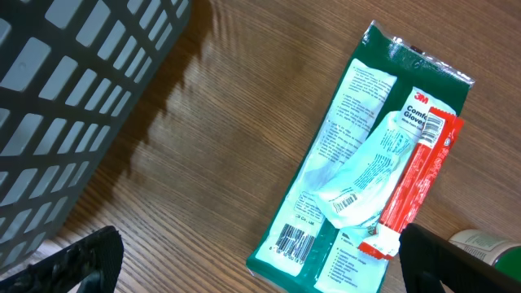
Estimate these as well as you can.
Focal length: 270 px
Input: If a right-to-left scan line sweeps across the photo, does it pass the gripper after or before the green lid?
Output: After.
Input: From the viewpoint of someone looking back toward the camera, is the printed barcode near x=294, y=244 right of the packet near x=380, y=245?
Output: Yes.
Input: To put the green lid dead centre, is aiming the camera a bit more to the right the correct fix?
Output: Yes.
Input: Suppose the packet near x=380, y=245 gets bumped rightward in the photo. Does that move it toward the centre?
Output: No.
